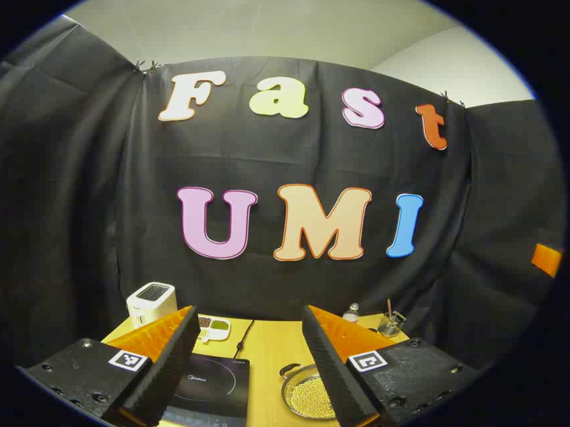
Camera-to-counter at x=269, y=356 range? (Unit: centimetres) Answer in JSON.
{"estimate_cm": 53.3}
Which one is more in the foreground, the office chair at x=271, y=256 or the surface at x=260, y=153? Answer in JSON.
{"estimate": null}
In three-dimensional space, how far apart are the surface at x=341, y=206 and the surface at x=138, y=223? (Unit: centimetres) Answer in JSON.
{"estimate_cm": 78.4}
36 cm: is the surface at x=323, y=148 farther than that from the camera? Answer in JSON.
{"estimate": true}
